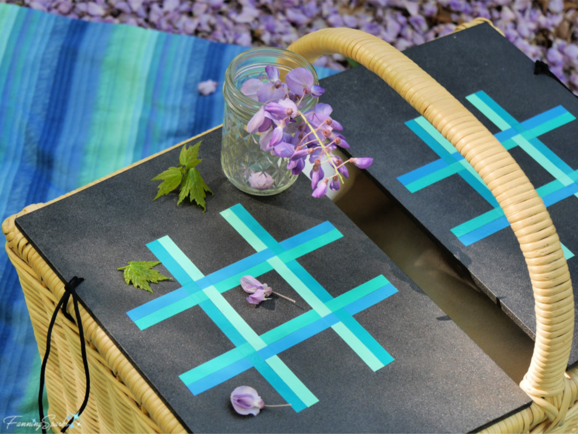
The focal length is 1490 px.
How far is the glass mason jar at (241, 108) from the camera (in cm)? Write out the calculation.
Edges: (279, 48), (246, 193)
True size ~ 10.4 cm
Apparent size = sqrt((279 - 246)**2 + (193 - 48)**2) = 149 px
Depth = focal length * true size / apparent size = 1490 * 10.4 / 149 = 104.0 cm
